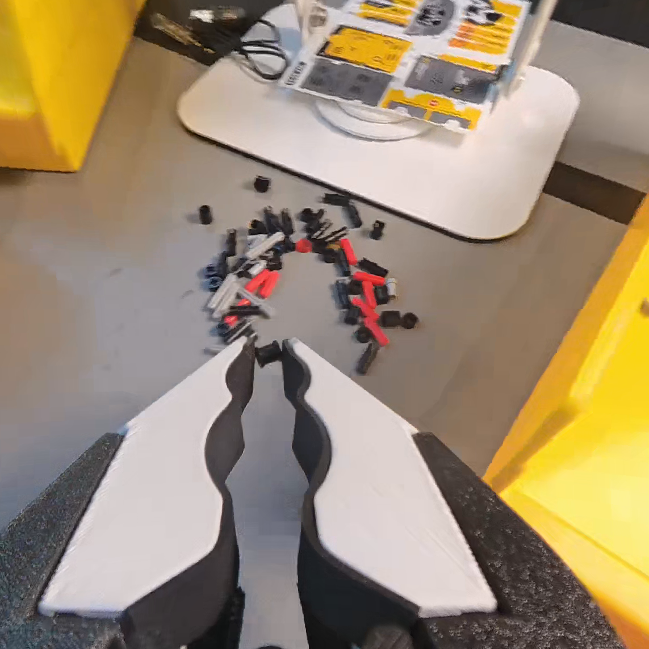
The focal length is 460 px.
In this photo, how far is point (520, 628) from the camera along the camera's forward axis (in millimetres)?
59

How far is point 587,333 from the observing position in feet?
0.468

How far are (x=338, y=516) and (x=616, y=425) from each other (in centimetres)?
18.6

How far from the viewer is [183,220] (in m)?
0.264

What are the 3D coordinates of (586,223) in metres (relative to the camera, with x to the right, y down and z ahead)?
(0.143, -0.052, 0.285)

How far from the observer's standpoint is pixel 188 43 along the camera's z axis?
0.355 metres

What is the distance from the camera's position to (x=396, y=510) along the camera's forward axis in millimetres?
76

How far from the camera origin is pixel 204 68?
1.125 feet

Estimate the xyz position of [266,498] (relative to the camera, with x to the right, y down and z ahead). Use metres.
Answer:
(-0.025, 0.074, 0.182)

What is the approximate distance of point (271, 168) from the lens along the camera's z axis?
0.292 meters

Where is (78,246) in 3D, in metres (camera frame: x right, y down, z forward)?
(-0.138, -0.041, 0.248)

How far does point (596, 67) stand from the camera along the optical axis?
0.369 meters

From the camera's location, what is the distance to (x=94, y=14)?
0.932ft
